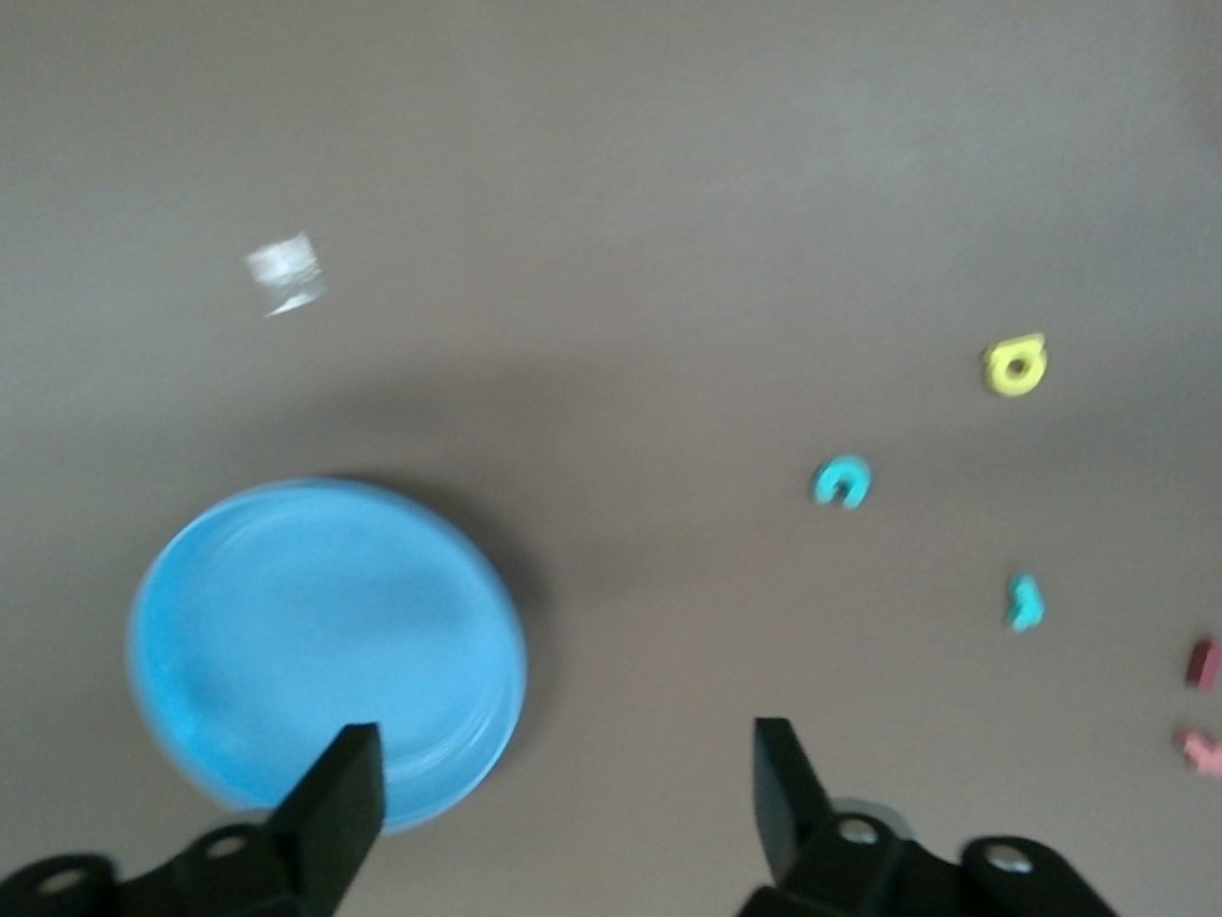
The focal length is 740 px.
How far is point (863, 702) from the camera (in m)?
0.408
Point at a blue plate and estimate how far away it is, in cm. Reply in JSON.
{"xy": [316, 606], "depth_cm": 39.1}
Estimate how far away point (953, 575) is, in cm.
38.9
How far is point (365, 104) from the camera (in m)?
0.333
